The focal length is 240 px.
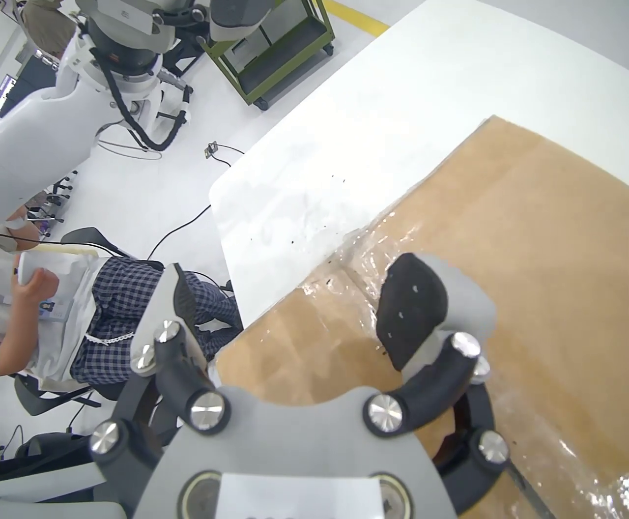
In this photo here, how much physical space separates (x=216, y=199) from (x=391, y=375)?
460 mm

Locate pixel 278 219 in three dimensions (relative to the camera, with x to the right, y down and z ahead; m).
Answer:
(-0.045, -0.050, 0.389)

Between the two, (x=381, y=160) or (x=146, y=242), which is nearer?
(x=381, y=160)

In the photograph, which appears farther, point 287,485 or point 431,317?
point 431,317

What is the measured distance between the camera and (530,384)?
87 millimetres

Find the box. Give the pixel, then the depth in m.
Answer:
[516,221], 0.101 m

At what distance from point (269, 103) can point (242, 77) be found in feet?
0.75

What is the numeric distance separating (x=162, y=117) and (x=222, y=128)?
983mm

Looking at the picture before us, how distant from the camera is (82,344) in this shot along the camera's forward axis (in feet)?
1.96

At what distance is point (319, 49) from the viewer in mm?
1336

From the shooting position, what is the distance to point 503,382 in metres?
0.09

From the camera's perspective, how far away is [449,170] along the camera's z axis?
0.12m

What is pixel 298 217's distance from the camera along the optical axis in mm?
370

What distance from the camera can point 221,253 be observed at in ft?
4.19

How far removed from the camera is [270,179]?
420mm

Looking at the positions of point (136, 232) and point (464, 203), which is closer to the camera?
point (464, 203)

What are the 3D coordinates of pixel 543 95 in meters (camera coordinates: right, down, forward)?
(0.279, -0.180, 0.239)

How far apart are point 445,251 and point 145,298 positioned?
0.75 m
